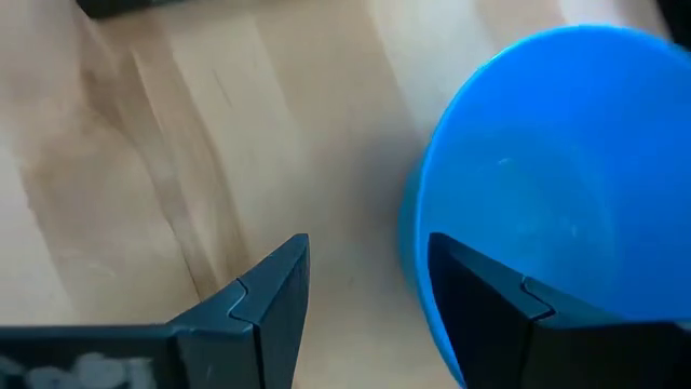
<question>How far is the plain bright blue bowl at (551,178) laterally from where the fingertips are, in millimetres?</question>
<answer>right: 74 millimetres</answer>
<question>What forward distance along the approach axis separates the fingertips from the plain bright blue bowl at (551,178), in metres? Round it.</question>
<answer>0.04 metres</answer>
